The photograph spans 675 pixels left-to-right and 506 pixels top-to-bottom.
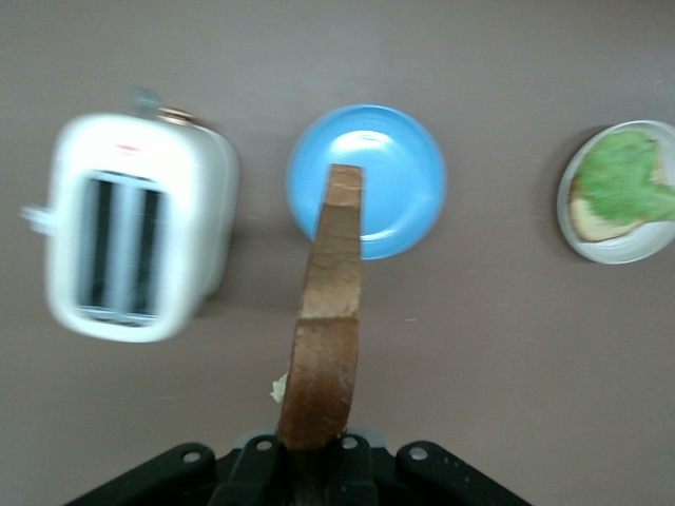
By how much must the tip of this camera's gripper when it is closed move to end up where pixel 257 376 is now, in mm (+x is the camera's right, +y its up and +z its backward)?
(-114, -117, -447)

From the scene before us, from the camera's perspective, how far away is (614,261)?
1.923ft

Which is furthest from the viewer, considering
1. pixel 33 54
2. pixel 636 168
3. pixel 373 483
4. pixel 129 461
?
pixel 129 461

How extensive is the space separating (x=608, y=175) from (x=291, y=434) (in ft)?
1.947

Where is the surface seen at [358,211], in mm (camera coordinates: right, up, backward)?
(7, 19, -168)

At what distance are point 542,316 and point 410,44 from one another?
0.437 m

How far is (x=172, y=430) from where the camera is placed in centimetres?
62.3

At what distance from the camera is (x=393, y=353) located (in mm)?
620

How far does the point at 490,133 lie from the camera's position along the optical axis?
0.548 meters

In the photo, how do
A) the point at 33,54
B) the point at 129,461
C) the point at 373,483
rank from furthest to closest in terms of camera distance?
the point at 129,461 > the point at 33,54 > the point at 373,483

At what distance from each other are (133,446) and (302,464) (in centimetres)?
63.5

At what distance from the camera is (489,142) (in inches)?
21.70

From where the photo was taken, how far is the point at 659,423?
27.29 inches

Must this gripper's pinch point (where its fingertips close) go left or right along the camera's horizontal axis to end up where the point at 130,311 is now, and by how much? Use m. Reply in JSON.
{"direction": "left", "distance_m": 0.203}

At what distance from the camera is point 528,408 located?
0.664 meters

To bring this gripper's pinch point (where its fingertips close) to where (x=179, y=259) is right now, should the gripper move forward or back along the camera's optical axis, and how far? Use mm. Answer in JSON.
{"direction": "forward", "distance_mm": 232}

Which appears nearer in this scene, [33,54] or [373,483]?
[373,483]

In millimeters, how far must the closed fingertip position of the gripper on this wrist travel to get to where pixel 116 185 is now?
319

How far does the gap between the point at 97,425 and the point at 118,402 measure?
0.052 meters

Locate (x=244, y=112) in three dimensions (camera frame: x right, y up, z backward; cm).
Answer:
(-12.3, 18.4, -51.6)

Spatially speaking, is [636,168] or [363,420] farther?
[363,420]

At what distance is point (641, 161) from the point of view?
1.805 ft

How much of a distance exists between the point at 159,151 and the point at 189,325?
0.963ft

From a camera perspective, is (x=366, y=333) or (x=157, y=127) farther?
(x=366, y=333)

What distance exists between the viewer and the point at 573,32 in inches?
20.60

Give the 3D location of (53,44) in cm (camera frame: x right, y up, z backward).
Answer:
(-34.1, 25.2, -48.1)

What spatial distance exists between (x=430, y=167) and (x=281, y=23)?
0.256 m
